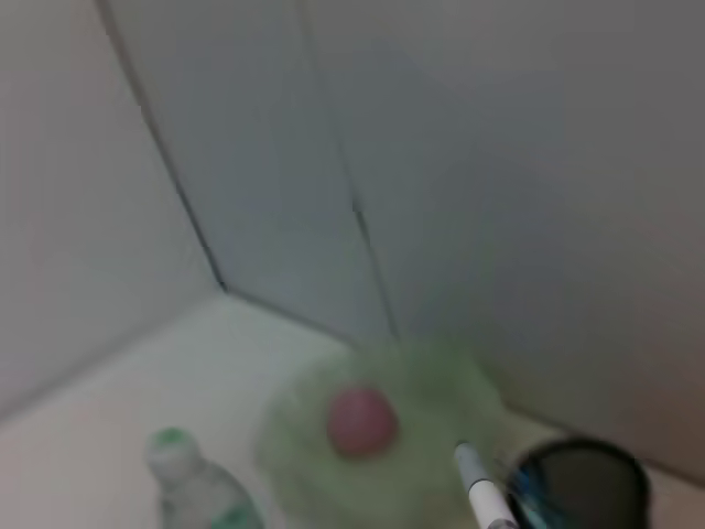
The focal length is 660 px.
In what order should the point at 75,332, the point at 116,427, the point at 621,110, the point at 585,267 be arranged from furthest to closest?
the point at 75,332
the point at 116,427
the point at 585,267
the point at 621,110

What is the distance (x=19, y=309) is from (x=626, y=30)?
765mm

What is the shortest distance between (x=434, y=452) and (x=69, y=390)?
52.5cm

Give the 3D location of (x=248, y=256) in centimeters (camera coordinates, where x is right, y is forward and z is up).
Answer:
(-14.6, 87.5, 1.3)

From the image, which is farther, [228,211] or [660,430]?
[228,211]

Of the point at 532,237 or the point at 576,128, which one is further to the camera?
the point at 532,237

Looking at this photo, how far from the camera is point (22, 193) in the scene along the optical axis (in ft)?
2.678

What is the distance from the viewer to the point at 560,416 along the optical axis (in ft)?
1.865

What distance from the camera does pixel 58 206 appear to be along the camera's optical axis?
0.844 metres

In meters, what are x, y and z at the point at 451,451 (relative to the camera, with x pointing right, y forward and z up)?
(0.079, 0.582, -0.161)

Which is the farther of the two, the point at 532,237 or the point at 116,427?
the point at 116,427

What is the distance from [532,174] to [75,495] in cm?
55.0

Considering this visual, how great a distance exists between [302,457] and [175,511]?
187 mm

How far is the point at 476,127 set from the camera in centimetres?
47.4

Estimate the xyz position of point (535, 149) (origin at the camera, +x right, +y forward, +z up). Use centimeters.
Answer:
(11.7, 44.6, 7.8)

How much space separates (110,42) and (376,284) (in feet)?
1.550

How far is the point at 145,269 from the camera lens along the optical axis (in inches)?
36.64

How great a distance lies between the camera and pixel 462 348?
24.48 inches

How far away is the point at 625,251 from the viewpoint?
1.426 ft

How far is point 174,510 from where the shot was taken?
43.1cm

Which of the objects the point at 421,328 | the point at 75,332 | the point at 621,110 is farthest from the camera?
the point at 75,332

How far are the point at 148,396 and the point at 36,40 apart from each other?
0.441 m

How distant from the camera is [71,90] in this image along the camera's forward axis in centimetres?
82.4
